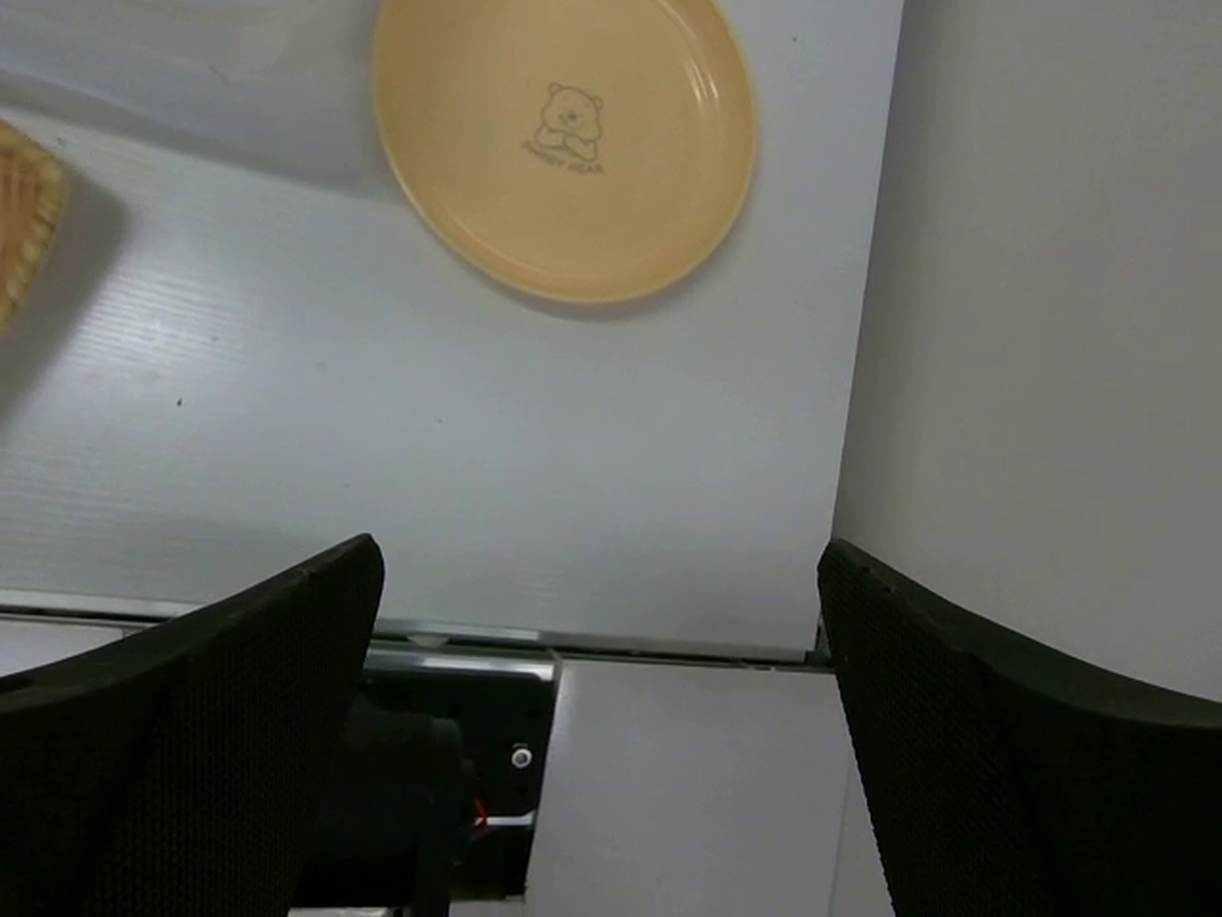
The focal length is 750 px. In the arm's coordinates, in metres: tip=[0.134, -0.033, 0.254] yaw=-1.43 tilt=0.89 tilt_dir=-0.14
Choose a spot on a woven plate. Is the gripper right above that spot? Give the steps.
Woven plate: at (31, 176)
Where the gripper would land: (464, 479)
Offset right in the picture ≈ -0.175 m
Offset up in the picture ≈ 0.126 m
Picture right, in the arm's axes = (cos(yaw), sin(yaw)) = (cos(-1.43), sin(-1.43)) = (0.140, -0.990)
Picture up, in the arm's axes = (-sin(yaw), cos(yaw)) = (0.990, 0.140)
Move = offset right · picture right + offset up · picture up = -0.175 · (0.140, -0.990) + 0.126 · (0.990, 0.140) = (0.100, 0.191) m
Target = tip + move = (0.134, -0.033) + (0.100, 0.191) = (0.234, 0.158) m
Distance to move = √(0.100² + 0.191²) = 0.216 m
Lined up (within 0.02 m)? 0.216 ≥ 0.02, so no
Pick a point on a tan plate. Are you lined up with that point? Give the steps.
Tan plate: at (569, 142)
Where the gripper would land: (464, 479)
Offset right in the picture ≈ 0.055 m
Offset up in the picture ≈ 0.178 m
Picture right, in the arm's axes = (cos(yaw), sin(yaw)) = (cos(-1.43), sin(-1.43)) = (0.140, -0.990)
Picture up, in the arm's axes = (-sin(yaw), cos(yaw)) = (0.990, 0.140)
Move = offset right · picture right + offset up · picture up = 0.055 · (0.140, -0.990) + 0.178 · (0.990, 0.140) = (0.184, -0.030) m
Target = tip + move = (0.134, -0.033) + (0.184, -0.030) = (0.318, -0.063) m
Distance to move = √(0.184² + (-0.030)²) = 0.186 m
Lined up (within 0.02 m)? 0.186 ≥ 0.02, so no
